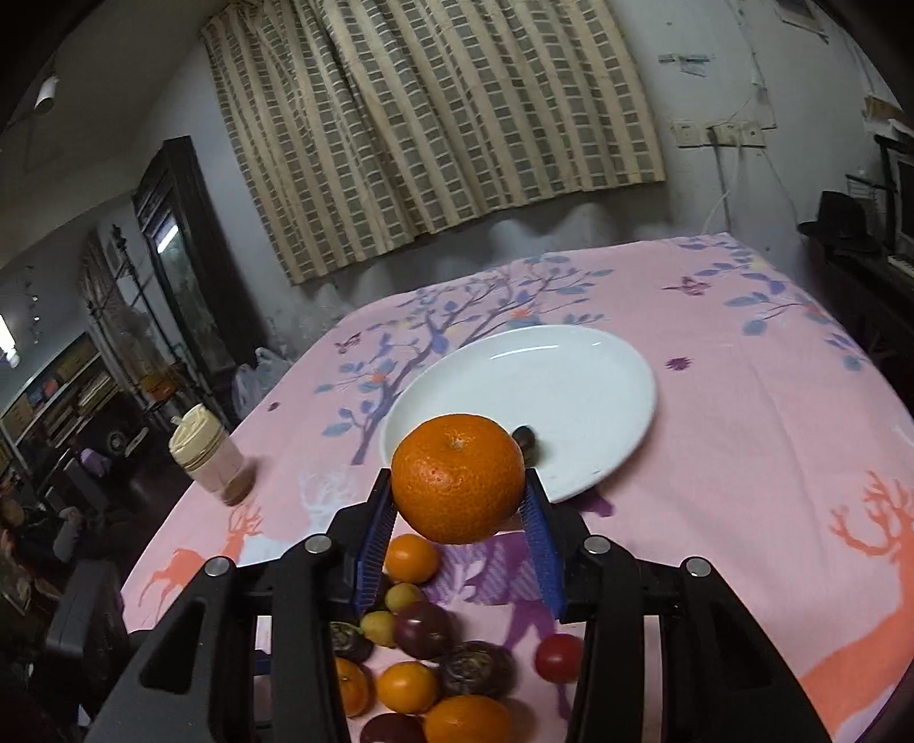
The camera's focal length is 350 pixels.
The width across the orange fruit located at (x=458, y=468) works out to 4.2 centimetres.
